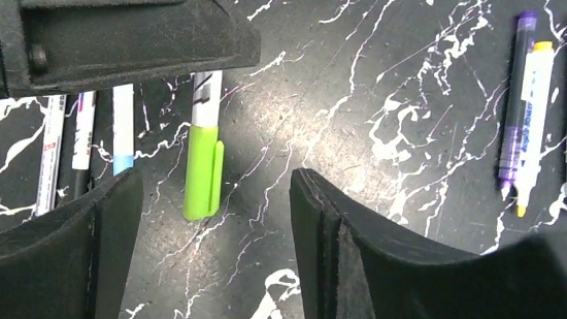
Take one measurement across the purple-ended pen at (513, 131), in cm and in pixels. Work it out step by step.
Real size ≈ 12.0 cm
Endpoints: (505, 197), (529, 11)
Size in pixels = √((529 − 505)² + (197 − 11)²) = 188 px
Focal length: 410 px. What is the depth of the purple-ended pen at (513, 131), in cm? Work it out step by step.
Distance from the camera = focal length × real size ÷ size in pixels = 410 × 12.0 ÷ 188 = 26.2 cm
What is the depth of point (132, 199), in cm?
13.7
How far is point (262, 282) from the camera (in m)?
0.262
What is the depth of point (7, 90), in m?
0.101
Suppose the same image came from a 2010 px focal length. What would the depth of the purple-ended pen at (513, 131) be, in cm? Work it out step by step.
Distance from the camera = focal length × real size ÷ size in pixels = 2010 × 12.0 ÷ 188 = 128.3 cm
